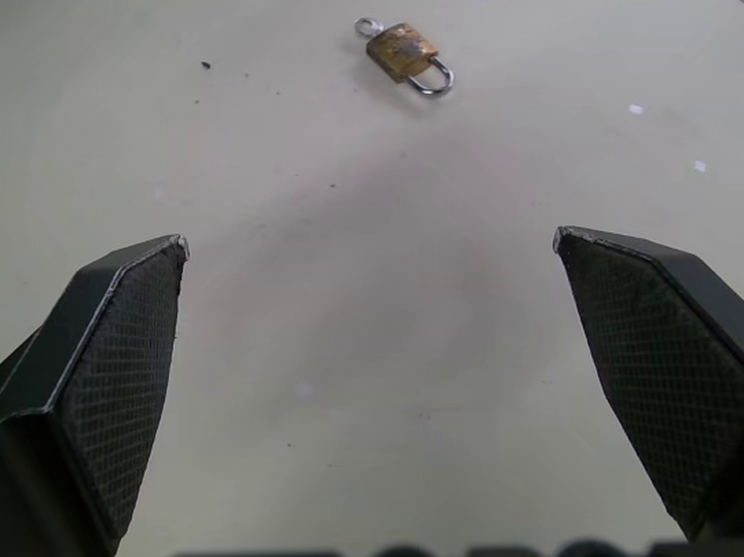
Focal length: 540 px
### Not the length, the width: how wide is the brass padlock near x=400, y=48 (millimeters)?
21 millimeters.

